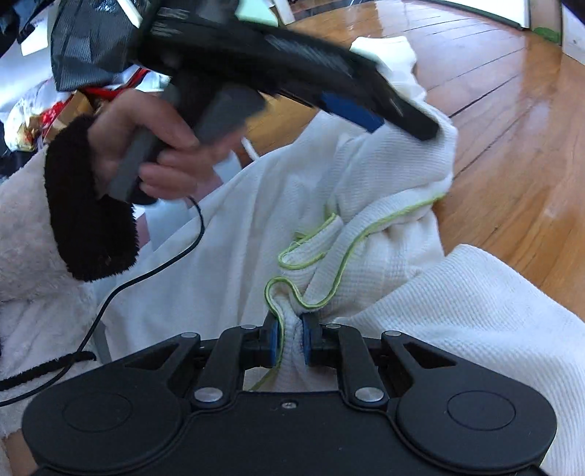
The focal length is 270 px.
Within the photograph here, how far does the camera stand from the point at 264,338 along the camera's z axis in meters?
0.10

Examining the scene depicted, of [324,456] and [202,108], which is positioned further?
[202,108]

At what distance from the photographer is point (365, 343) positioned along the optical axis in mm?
84

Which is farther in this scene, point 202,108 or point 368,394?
point 202,108

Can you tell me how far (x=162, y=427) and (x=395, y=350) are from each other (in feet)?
0.22

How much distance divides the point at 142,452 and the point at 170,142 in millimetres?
144

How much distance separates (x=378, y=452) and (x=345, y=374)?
27mm

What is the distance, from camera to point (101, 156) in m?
0.15

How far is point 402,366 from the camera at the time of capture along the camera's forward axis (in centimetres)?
6.8

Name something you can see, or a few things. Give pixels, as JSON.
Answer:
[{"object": "sleeve cuff", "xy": [88, 198]}, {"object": "thin black cable", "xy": [148, 274]}]

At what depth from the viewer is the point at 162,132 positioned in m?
0.13

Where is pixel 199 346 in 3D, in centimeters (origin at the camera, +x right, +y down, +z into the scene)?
(-2.9, 3.2, 8.6)

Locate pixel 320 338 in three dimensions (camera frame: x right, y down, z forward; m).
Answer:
(0.013, 0.032, 0.099)

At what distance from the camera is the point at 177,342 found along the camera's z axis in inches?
3.29

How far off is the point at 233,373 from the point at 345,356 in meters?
0.03

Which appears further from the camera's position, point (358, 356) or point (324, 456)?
point (358, 356)

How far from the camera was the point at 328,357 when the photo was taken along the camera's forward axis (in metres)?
0.09

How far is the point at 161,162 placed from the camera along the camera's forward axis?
0.473 feet
